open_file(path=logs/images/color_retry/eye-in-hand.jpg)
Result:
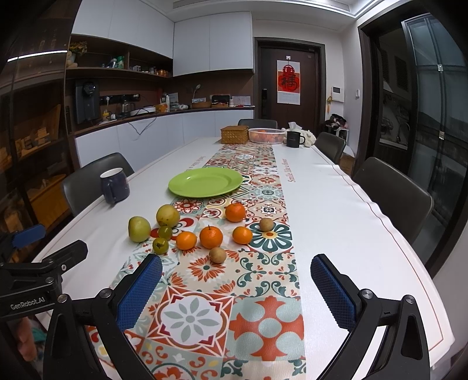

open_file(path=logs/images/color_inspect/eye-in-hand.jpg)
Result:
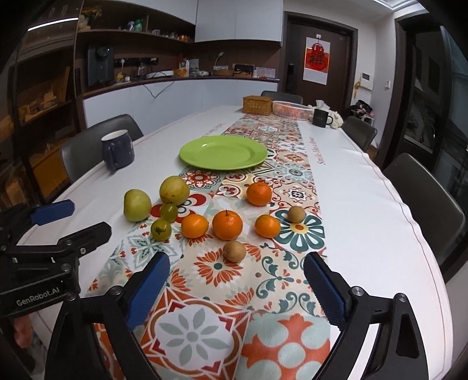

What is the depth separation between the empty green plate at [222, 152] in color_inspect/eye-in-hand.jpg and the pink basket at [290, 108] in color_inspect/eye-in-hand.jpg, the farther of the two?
17.2 in.
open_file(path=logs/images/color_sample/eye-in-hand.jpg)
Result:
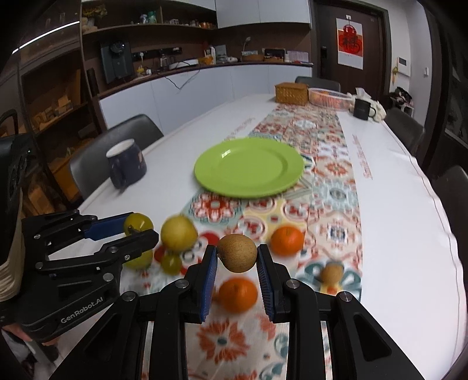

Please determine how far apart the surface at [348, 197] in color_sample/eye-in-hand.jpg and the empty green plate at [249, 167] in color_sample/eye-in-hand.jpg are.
7.9 in.
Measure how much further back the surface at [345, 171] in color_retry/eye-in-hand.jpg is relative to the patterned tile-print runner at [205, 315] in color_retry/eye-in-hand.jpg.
67.0 in.
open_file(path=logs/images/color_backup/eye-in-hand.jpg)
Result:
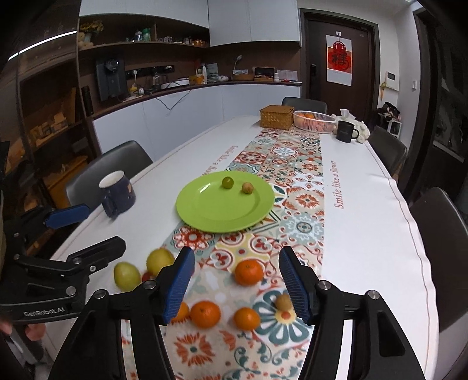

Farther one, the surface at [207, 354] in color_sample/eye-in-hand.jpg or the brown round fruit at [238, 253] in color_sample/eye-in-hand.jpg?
The surface at [207, 354] in color_sample/eye-in-hand.jpg.
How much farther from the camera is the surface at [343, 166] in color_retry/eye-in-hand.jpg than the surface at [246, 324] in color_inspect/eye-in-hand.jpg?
68.8 in.
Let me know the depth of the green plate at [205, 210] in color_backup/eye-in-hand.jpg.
15.2 in.
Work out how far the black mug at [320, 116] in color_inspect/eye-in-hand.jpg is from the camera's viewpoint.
32.7 in.
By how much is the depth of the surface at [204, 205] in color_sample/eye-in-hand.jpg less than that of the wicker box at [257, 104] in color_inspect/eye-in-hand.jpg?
24.0 in.
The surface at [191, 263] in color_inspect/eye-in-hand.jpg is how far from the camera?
8.1 in.
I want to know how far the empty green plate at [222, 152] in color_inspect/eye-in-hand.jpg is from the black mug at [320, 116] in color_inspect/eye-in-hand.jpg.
27.7 in.
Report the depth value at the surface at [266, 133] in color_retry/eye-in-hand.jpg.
41.1 in.
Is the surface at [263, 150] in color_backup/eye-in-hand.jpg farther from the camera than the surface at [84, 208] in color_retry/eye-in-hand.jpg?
Yes.
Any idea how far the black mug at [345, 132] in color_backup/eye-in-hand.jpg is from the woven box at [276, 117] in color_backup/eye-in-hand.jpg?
14.2 in.
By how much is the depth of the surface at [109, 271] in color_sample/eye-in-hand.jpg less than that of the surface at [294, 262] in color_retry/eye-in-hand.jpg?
7.6 in.
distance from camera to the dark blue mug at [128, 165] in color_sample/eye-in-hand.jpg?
13.2 in.
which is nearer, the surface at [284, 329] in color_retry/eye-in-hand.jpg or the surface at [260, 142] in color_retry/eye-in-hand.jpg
The surface at [284, 329] in color_retry/eye-in-hand.jpg.
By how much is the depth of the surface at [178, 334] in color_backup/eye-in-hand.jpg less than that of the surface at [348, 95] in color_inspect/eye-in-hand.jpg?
58.2 in.
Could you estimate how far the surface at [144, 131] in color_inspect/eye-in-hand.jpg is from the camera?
45.6 in.
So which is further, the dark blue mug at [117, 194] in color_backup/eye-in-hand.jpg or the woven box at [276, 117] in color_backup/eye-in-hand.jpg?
The woven box.
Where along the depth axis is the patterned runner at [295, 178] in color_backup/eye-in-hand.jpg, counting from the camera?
18.9 in.
